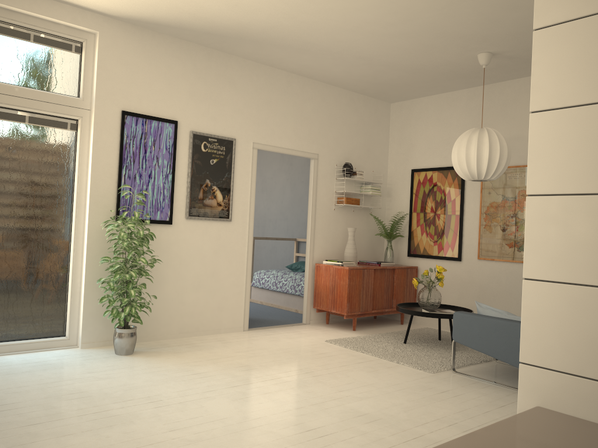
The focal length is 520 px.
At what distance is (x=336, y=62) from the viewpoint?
5449 mm

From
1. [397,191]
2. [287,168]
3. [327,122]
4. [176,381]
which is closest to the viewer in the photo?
[176,381]

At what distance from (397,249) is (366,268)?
1079mm

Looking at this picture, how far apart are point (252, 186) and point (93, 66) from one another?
6.34ft

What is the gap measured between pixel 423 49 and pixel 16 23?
11.7ft

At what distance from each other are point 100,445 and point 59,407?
0.65 m

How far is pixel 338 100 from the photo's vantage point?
6403mm

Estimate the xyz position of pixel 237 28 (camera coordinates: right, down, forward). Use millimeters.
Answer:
(-550, -1727, 4669)

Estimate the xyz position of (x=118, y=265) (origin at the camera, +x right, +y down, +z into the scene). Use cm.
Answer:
(-146, 37, 417)

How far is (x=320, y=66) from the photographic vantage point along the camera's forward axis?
5628mm

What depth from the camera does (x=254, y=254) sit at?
30.4 ft

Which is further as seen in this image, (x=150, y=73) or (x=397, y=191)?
(x=397, y=191)

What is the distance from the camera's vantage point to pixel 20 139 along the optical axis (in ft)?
13.9

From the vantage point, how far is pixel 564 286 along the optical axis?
56 cm

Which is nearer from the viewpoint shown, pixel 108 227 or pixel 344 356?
pixel 108 227

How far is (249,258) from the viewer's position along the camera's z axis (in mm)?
5565

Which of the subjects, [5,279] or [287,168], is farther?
[287,168]

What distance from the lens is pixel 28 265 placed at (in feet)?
14.0

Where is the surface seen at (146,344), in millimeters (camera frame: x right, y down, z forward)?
(-1388, 1135, 4726)

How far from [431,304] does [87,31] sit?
4.11 metres

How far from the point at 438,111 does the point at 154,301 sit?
4087 millimetres

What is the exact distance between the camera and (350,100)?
257 inches

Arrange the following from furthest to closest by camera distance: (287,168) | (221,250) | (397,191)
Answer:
(287,168) > (397,191) > (221,250)
